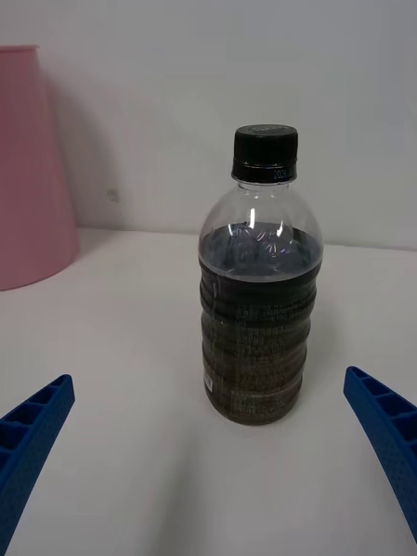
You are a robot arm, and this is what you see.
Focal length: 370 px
Camera distance of the pink bin at (x=21, y=164)? about 14 inches
What's the range from the camera to the small PET bottle at (x=258, y=285)? about 7 inches
Along the viewing direction, how far away is point (x=20, y=31)? about 16 inches
Next: point (x=321, y=187) or point (x=303, y=357), which is closer to the camera? point (x=303, y=357)
